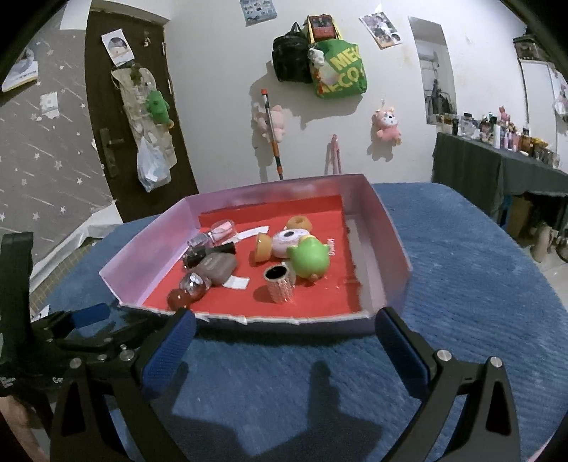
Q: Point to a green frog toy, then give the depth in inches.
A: (309,261), 8.4 in
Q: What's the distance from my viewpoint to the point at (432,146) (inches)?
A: 46.5
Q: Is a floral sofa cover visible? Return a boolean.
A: false
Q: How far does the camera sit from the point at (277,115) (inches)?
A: 46.4
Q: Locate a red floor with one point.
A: (331,296)
